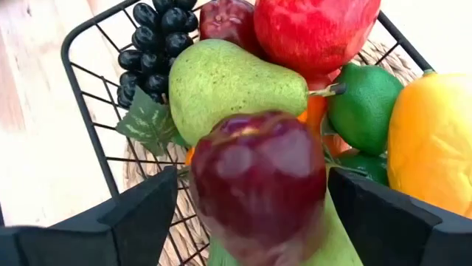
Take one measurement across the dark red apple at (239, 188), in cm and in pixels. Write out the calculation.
True size ≈ 6.6 cm
Opposite edges: (190, 188), (325, 188)
Apparent size = 325 - 190 = 135 px
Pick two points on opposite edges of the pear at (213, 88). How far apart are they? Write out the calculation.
True size ≈ 7.6 cm
Opposite edges: (169, 101), (285, 68)
Apparent size = √((285 - 169)² + (101 - 68)²) = 121 px
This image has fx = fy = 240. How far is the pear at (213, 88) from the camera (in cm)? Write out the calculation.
Depth = focal length · true size / apparent size = 240 · 7.6 / 121 = 15.1 cm
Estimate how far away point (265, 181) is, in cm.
10.1
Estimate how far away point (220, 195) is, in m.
0.109
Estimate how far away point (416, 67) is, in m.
0.284
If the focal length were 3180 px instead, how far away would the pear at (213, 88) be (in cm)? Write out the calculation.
Depth = focal length · true size / apparent size = 3180 · 7.6 / 121 = 199.7 cm
